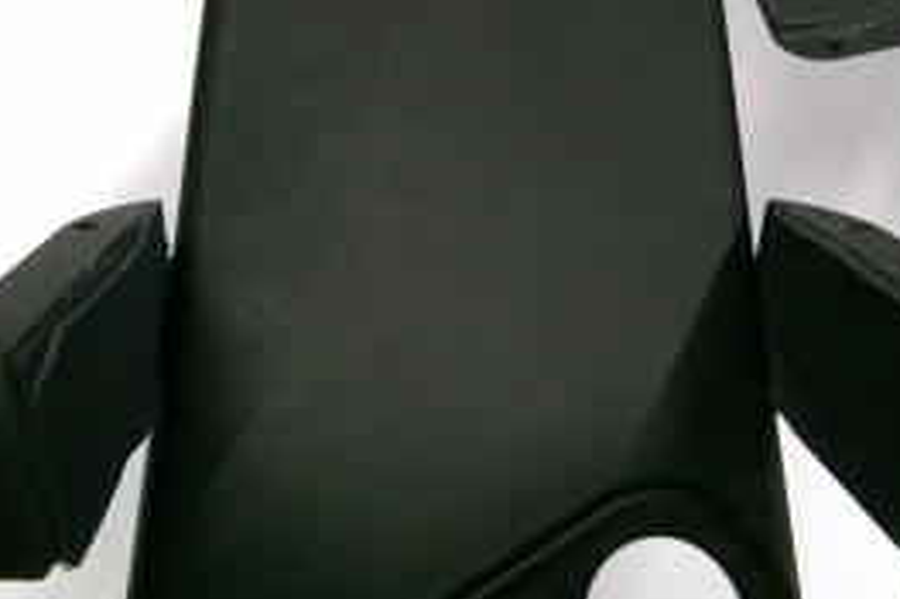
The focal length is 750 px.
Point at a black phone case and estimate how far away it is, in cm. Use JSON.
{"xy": [467, 405], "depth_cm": 8.3}
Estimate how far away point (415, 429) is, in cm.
8.2
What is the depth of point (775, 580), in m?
0.079
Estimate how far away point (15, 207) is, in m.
0.200
